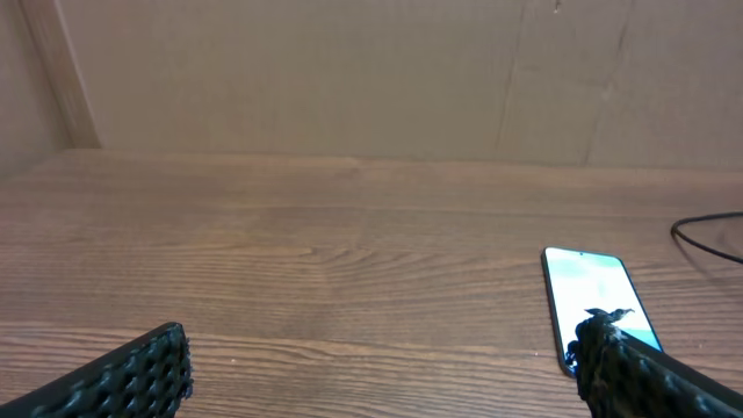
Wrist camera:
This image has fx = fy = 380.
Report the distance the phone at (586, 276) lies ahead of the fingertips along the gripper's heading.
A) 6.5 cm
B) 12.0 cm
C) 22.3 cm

C

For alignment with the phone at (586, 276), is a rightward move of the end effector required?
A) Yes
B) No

A

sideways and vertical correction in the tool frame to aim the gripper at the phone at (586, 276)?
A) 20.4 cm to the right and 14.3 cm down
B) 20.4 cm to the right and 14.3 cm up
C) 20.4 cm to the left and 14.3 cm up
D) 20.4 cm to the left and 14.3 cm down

A

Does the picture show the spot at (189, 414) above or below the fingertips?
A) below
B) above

A

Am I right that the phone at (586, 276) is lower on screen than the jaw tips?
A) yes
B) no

B

